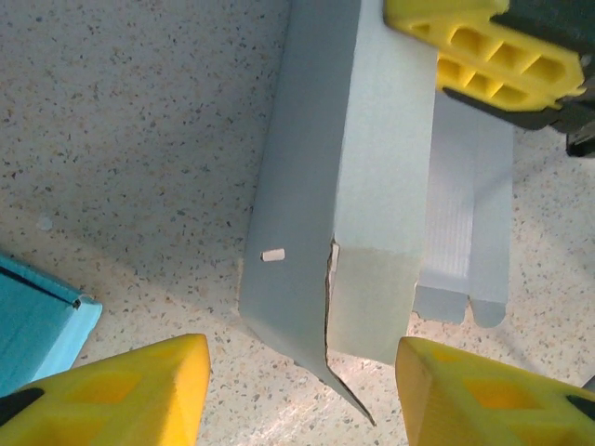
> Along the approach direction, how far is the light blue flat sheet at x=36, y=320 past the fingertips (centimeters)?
approximately 5.8 centimetres
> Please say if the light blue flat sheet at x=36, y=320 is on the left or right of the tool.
left
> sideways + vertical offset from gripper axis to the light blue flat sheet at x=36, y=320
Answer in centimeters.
left 12.3 centimetres and down 4.3 centimetres
